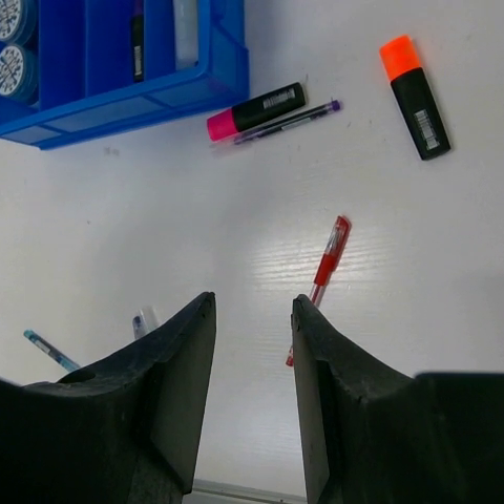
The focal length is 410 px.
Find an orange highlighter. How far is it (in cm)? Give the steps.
Position in the image: (414, 95)
Endpoints: (393, 39), (436, 155)
Apparent size = sqrt((436 - 393)^2 + (155 - 39)^2) = 124 px
Physical size ≈ 10.5 cm
Depth = focal length * physical size / apparent size = 410 * 10.5 / 124 = 34.7 cm
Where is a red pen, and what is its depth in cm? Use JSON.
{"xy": [328, 252], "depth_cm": 37.5}
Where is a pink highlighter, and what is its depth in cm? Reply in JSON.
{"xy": [257, 109], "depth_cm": 40.2}
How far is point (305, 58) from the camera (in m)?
0.396
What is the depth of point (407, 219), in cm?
35.1
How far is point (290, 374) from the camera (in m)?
0.398
